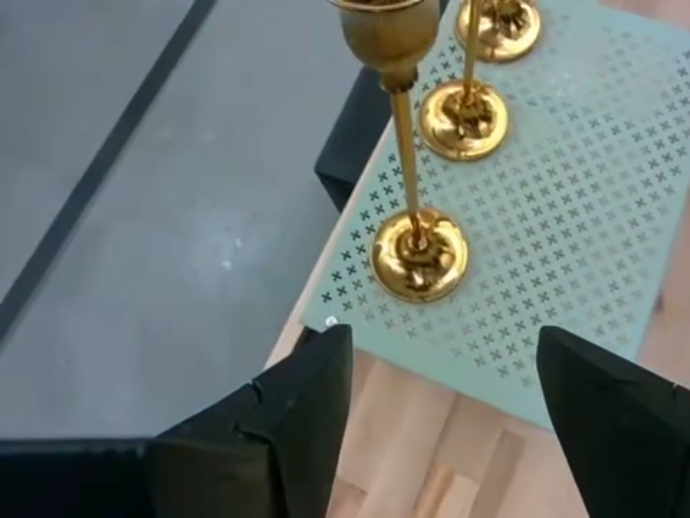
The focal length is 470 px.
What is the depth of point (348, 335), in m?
0.101
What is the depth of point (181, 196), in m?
1.423
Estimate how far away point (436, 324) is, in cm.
31.4
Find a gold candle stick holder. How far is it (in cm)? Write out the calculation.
Position in the image: (463, 108)
Opposite edges: (421, 108), (489, 86)
Size in the image = √((489 - 421)² + (108 - 86)²) = 71 px
Physical size ≈ 5.2 cm
Distance = focal length · physical size / size in the image = 470 · 5.2 / 71 = 34.4 cm
